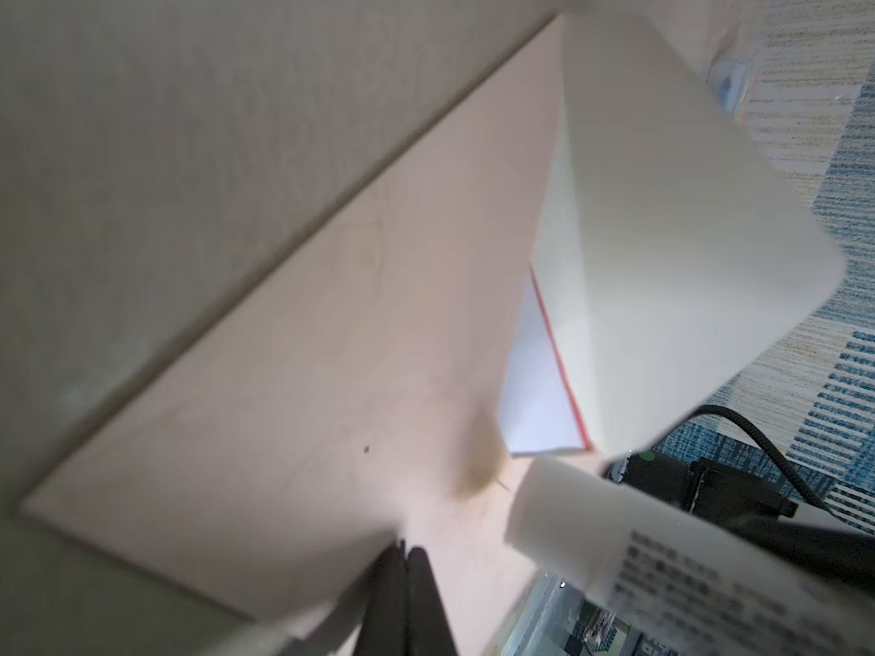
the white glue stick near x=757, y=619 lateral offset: Right 63 mm.
